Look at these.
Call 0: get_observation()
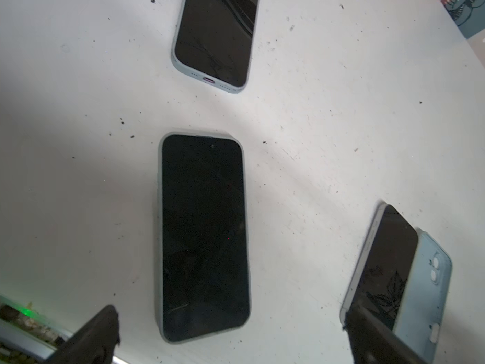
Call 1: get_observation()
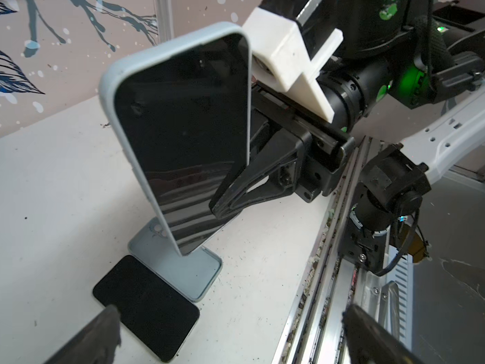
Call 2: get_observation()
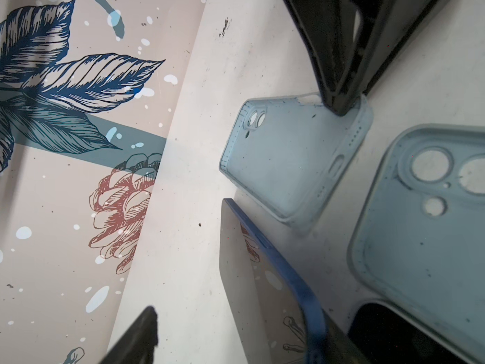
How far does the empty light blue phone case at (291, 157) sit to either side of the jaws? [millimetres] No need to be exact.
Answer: right: 47 mm
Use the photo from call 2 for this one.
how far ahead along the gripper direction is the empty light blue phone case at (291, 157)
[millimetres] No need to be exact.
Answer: 100 mm
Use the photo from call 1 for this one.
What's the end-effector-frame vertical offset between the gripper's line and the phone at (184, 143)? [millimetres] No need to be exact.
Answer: up: 52 mm
